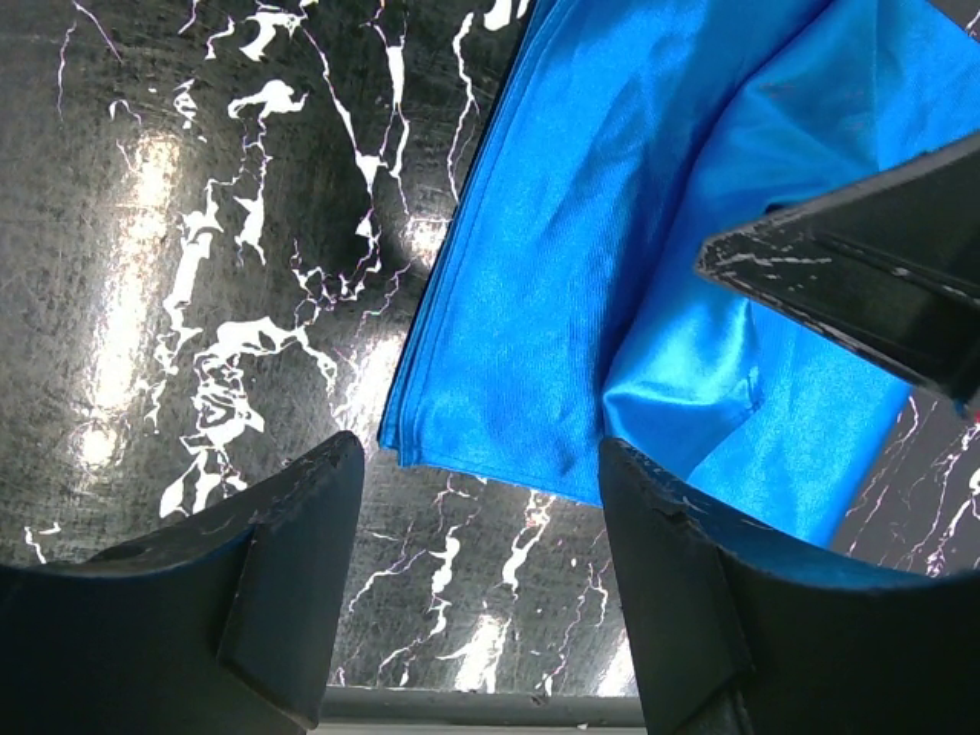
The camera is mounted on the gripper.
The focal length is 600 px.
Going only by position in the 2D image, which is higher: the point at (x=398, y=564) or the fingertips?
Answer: The fingertips
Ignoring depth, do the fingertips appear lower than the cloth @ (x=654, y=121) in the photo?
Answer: Yes
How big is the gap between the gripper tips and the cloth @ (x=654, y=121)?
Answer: Roughly 0.149 metres
